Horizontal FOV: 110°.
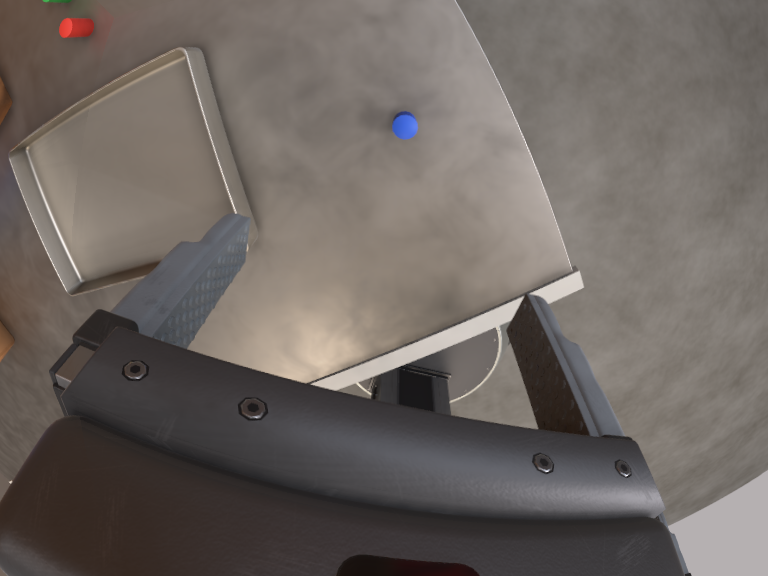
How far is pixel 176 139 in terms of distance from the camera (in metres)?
0.330

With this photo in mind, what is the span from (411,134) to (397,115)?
0.078 ft

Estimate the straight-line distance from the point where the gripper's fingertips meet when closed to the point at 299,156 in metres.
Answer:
0.235

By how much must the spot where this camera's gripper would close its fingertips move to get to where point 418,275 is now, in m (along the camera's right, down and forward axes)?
(0.034, -0.008, 0.248)

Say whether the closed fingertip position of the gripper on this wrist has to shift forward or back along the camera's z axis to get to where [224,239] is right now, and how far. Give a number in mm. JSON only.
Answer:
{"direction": "back", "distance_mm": 30}

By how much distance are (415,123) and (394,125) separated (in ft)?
0.054

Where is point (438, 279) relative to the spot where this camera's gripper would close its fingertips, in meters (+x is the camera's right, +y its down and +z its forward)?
(0.054, -0.004, 0.250)

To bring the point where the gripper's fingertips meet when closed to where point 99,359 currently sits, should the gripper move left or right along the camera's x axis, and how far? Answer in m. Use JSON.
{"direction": "left", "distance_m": 0.048}

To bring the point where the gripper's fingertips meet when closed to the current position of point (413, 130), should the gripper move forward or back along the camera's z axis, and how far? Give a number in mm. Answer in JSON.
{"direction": "forward", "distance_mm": 142}

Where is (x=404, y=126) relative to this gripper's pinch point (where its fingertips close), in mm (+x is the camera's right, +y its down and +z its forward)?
(15, -121, 140)

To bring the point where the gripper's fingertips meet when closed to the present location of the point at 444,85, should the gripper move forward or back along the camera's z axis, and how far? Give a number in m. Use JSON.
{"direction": "forward", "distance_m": 0.153}

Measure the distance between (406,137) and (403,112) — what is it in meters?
0.029

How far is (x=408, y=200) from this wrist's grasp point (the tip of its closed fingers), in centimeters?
22.3

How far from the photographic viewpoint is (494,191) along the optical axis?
353 millimetres

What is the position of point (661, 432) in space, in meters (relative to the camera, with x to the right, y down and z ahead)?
(1.544, 0.804, 1.749)

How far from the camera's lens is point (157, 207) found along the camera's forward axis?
0.367 metres

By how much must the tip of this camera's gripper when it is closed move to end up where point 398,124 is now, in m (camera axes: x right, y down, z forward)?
(0.010, -0.123, 0.140)

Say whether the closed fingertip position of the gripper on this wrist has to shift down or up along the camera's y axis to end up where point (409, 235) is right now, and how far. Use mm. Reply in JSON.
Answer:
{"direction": "up", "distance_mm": 46}

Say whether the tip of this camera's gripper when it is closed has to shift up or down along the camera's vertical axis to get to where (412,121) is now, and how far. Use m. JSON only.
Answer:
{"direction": "up", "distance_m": 0.125}

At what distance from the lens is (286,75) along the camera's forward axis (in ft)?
1.000
